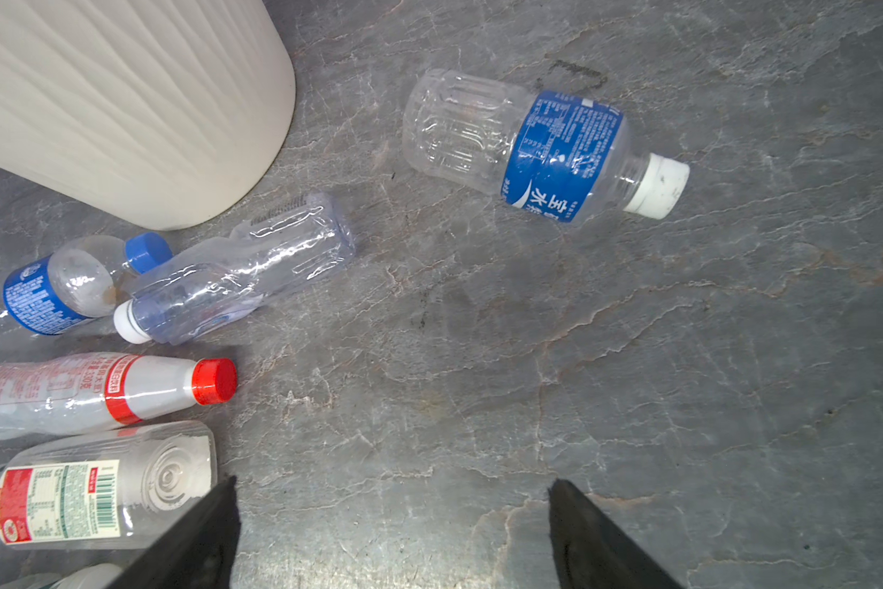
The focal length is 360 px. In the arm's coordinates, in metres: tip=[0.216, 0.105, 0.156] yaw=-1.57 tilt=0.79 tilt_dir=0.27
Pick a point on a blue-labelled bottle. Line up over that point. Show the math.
Blue-labelled bottle: pixel (29, 304)
Going straight down, the gripper lands at: (448, 448)
Gap right in the image ≈ -0.309 m
Gap up in the image ≈ 0.096 m
Image right, in the arm's axes = (cos(yaw), sin(yaw)) = (cos(-1.57), sin(-1.57)) = (0.001, -1.000)
Image up, in the arm's axes = (-sin(yaw), cos(yaw)) = (1.000, 0.001)
Move = gap right * image right + gap up * image up = -0.309 * (0.001, -1.000) + 0.096 * (1.000, 0.001) = (0.096, 0.309) m
Target = tip + move = (0.216, 0.105) + (0.096, 0.309) = (0.312, 0.414) m
Distance to move = sqrt(0.096^2 + 0.309^2) = 0.324 m
Lined up before the move (within 0.02 m)? 0.324 >= 0.02, so no
